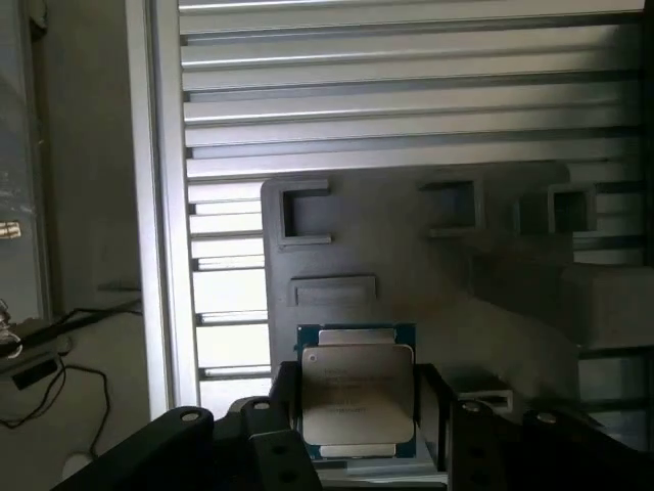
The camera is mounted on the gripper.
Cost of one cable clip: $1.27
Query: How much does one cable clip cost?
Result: One cable clip costs $1.27.
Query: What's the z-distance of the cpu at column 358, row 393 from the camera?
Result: 13.7 centimetres
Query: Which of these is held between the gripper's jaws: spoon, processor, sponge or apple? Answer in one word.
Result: Processor
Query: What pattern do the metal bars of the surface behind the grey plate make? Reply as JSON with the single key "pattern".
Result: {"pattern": "parallel stripes"}
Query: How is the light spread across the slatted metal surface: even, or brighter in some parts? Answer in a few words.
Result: Brighter in some parts
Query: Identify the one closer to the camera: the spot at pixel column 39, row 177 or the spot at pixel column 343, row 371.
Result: the spot at pixel column 343, row 371
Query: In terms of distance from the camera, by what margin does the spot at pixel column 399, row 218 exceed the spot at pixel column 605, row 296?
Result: 13.7 centimetres
